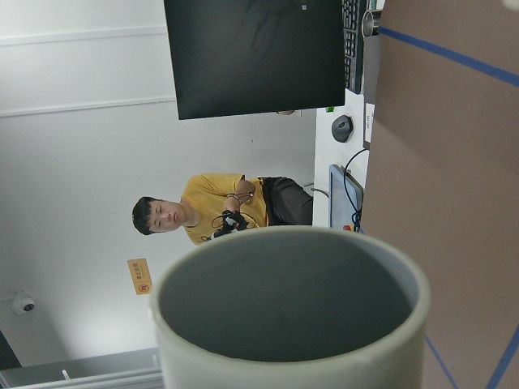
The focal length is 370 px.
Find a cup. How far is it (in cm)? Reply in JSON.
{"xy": [291, 323], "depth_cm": 15.3}
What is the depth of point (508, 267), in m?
0.393
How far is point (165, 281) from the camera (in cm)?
12.9
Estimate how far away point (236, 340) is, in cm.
15.1
